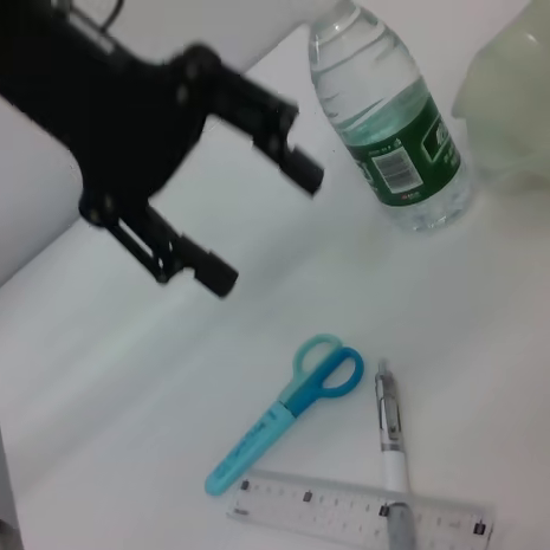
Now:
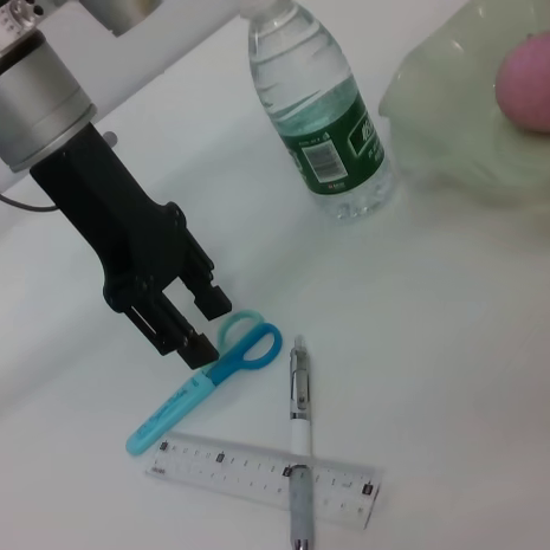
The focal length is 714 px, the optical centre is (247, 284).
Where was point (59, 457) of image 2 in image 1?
[136, 500]
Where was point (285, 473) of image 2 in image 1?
[382, 513]
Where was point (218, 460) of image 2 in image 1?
[305, 500]
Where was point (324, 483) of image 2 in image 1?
[428, 523]
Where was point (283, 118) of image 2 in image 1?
[349, 128]
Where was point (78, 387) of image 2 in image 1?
[151, 424]
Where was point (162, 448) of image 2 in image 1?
[243, 488]
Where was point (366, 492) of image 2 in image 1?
[477, 532]
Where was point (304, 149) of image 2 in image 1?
[374, 159]
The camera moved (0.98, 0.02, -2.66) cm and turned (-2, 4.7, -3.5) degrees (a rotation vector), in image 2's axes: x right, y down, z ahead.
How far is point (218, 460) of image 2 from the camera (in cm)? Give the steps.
In image 1: (305, 500)
Lens distortion: small
With the camera's turn undone = (305, 500) rotated by (2, -4.7, 3.5) degrees = (234, 474)
Shift in x = 234 - 218 = 16 px
Pixels from centre = 234 - 247 = -13 px
Depth = (focal length * move right - pixels from centre * move ahead) / shift = (714 * 0.98 - (-13) * (-2.66)) / 16 = (699.72 - 34.58) / 16 = 665.14 / 16 = 41.6 cm
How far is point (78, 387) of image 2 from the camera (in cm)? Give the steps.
In image 1: (151, 424)
Lens distortion: small
With the camera's turn undone = (151, 424) rotated by (2, -4.7, 3.5) degrees = (84, 392)
Shift in x = 84 - 78 = 6 px, too small to triangulate
Depth ≈ 52.9 cm
